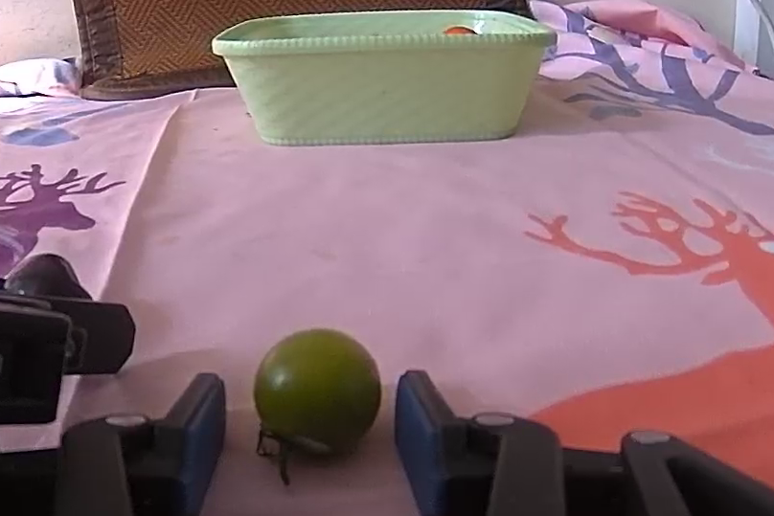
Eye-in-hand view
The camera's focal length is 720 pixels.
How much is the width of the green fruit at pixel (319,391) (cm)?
~2.6cm.
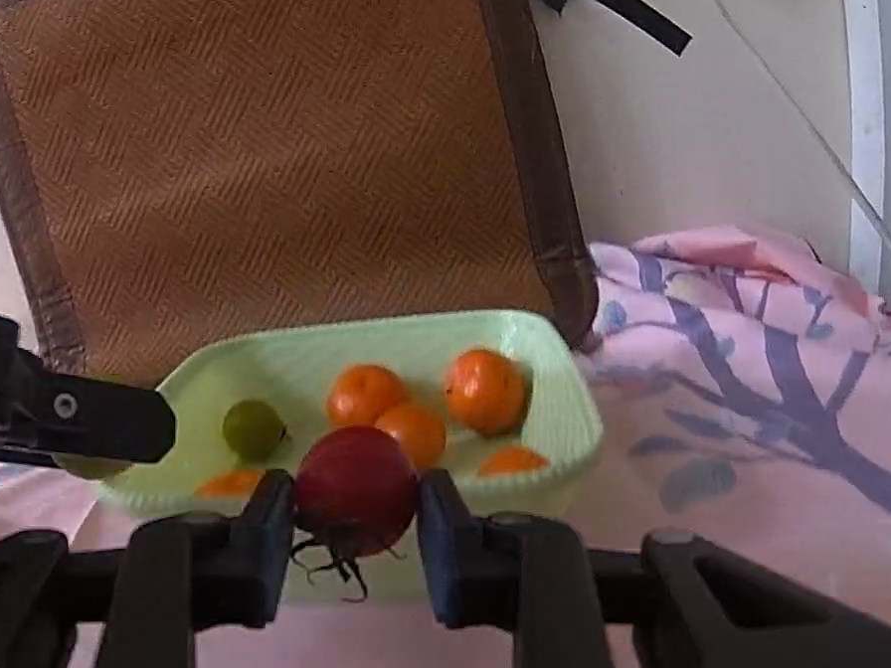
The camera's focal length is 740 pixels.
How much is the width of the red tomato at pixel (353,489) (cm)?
~2.4cm.
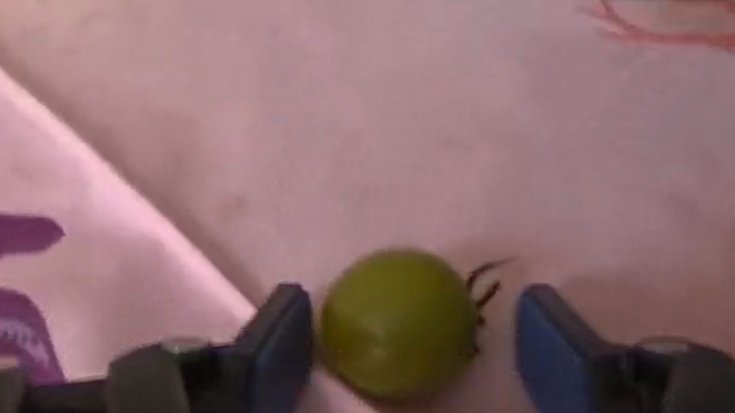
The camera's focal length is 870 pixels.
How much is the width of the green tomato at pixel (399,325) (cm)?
~2.8cm.
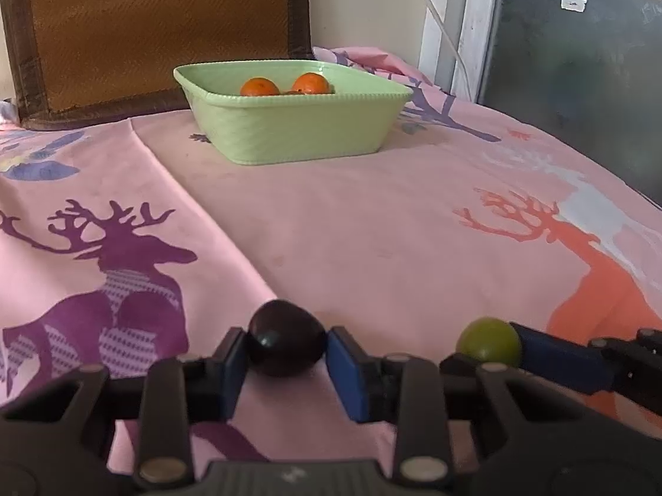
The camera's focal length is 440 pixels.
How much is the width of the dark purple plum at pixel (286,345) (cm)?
~2.7cm.
